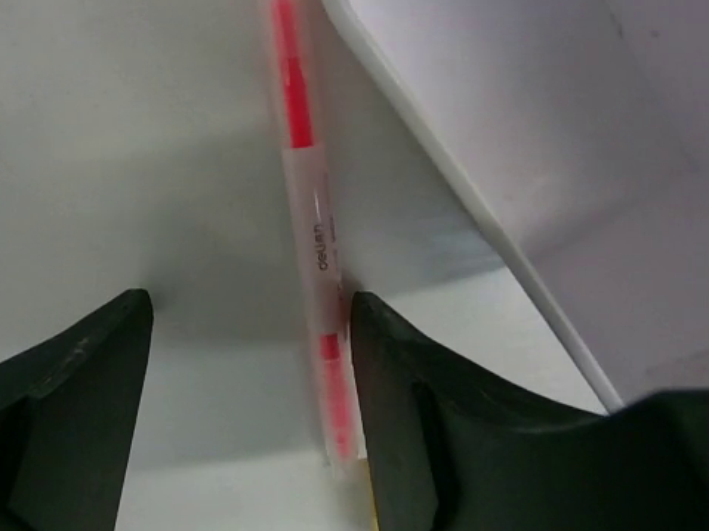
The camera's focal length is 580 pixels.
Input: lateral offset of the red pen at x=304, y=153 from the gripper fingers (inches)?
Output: right: 0.5 in
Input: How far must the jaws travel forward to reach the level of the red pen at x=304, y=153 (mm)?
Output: 18 mm
